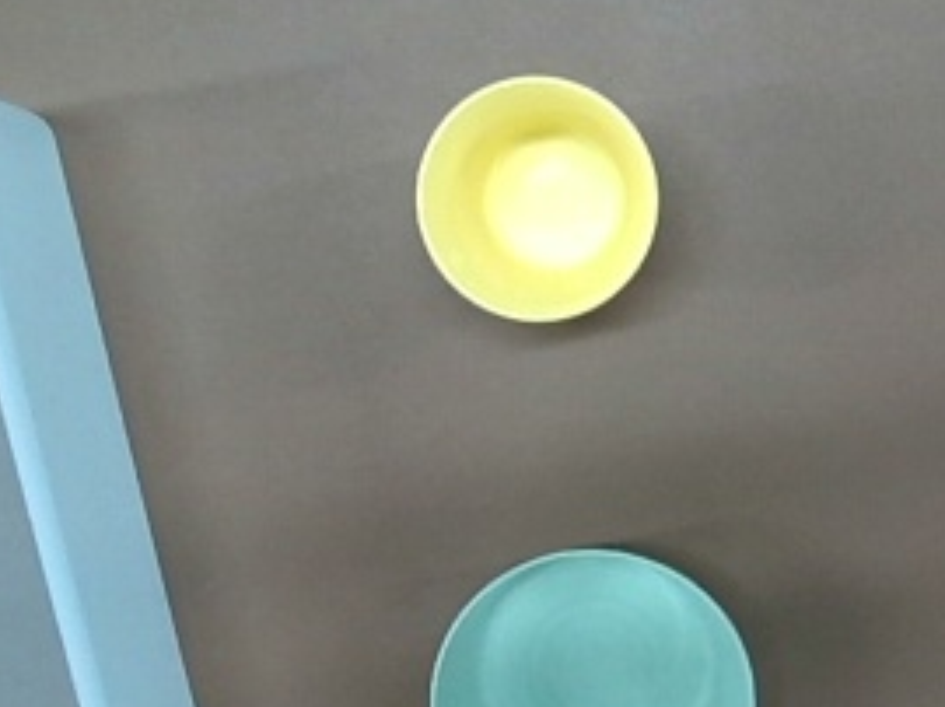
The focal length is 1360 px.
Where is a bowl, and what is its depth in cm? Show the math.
Pixel: (593, 680)
Edge pixels: (432, 703), (754, 703)
Size in pixels = 754 − 432 = 322 px
Physical size ≈ 12.5 cm
Distance = focal length × physical size ÷ size in pixels = 1360 × 12.5 ÷ 322 = 52.8 cm
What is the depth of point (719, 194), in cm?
51.1
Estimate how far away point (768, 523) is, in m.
0.534
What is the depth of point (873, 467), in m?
0.529
